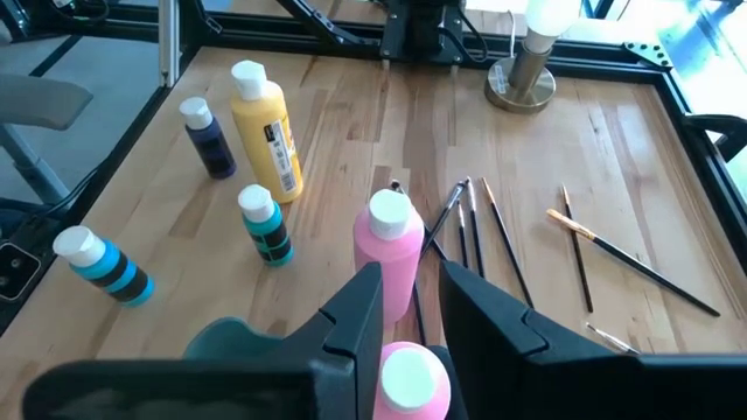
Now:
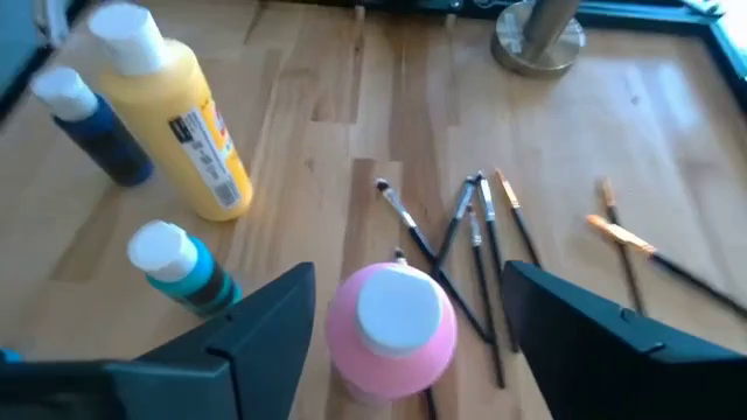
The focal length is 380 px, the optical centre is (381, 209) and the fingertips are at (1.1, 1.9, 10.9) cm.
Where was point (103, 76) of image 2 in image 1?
[231, 99]
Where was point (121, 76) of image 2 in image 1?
[242, 100]
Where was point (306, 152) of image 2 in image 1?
[342, 160]
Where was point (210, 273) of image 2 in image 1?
[279, 223]
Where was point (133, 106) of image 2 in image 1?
[246, 117]
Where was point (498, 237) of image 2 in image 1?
[478, 222]
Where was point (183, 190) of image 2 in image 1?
[260, 177]
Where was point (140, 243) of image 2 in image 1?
[244, 194]
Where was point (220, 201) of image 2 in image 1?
[283, 187]
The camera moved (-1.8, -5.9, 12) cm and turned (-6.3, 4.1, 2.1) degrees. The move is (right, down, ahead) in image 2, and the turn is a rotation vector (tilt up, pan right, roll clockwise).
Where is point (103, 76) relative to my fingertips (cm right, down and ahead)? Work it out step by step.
In image 1: (231, 99)
Lens distortion: small
With the camera's turn undone = (231, 99) rotated by (6.3, -4.1, -2.1) degrees = (187, 54)
Disparity in x = 187 - 103 = 84 px
Pixels from centre = 187 - 381 = -194 px
Depth = (focal length * move right - pixels from centre * move ahead) / disparity = (380 * (-1.8) - (-194) * 12) / 84 = (-684 - (-2328)) / 84 = 1644 / 84 = 19.6 cm
Right of the camera ~ -14.6 cm
Down from the camera ~ -7.0 cm
From the fingertips = (right, down, depth) - fingertips = (-14.6, -7.0, 19.6) - (1.1, 1.9, 10.9) = (-15.7, -8.9, 8.7) cm
Between the fingers? no
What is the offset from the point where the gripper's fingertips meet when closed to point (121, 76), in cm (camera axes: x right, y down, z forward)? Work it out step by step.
In image 1: (242, 100)
Lens distortion: small
With the camera's turn undone = (242, 100) rotated by (6.3, -4.1, -2.1) degrees = (199, 55)
Disparity in x = 199 - 121 = 78 px
Pixels from centre = 199 - 381 = -182 px
Depth = (focal length * move right - pixels from centre * move ahead) / disparity = (380 * (-1.8) - (-182) * 12) / 78 = (-684 - (-2184)) / 78 = 1500 / 78 = 19.2 cm
Right of the camera ~ -13.3 cm
Down from the camera ~ -6.8 cm
From the fingertips = (right, down, depth) - fingertips = (-13.3, -6.8, 19.2) - (1.1, 1.9, 10.9) = (-14.4, -8.7, 8.3) cm
Between the fingers? no
